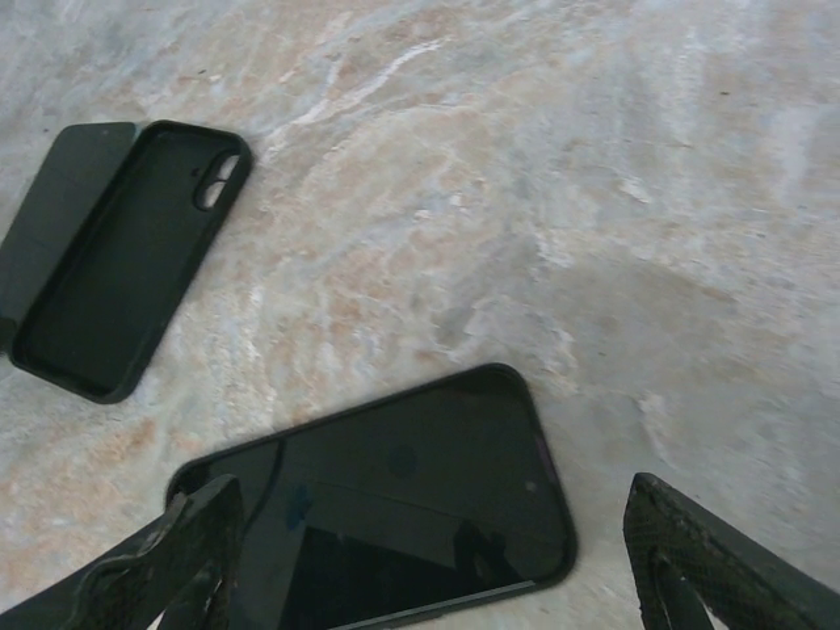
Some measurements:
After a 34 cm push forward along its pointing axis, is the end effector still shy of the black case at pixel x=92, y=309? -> no
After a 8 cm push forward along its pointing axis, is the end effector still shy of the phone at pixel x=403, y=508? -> no
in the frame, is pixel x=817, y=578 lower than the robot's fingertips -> yes
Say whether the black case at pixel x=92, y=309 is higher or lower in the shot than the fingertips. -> higher
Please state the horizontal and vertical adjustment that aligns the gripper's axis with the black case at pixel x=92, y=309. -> left by 17.3 cm, down by 3.8 cm
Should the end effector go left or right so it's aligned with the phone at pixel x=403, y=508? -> left
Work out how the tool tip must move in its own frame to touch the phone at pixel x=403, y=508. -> left by 1.0 cm, down by 6.2 cm, forward by 5.8 cm
